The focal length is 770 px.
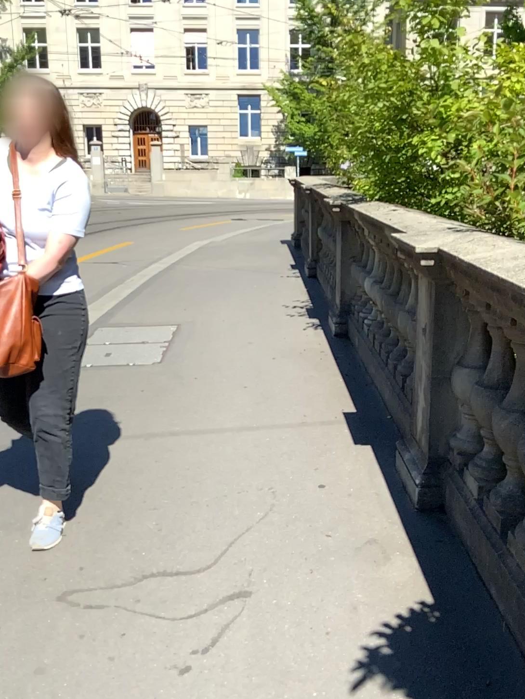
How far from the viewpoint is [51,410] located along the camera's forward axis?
2.88 m

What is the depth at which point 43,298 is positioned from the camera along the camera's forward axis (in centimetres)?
286

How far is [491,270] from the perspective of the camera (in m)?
2.15

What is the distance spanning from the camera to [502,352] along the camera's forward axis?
257cm

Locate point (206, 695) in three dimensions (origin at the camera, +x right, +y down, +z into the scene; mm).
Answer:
(-149, 919, 2003)

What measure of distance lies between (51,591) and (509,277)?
1.76 m

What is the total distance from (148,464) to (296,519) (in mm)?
923

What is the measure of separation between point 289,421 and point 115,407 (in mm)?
1071

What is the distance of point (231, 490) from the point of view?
129 inches

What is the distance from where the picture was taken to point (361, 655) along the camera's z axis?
212 centimetres

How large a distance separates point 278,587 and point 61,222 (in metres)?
1.51

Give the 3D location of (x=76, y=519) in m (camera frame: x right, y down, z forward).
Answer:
(-0.74, 0.68, 3.08)

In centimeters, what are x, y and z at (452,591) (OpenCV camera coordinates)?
(61, 78, 243)

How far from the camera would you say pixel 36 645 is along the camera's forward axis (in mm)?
2262

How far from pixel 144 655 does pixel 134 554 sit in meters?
0.61

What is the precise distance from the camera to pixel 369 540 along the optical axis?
279cm

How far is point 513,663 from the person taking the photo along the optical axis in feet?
6.73

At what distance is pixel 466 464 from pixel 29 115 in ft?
6.66
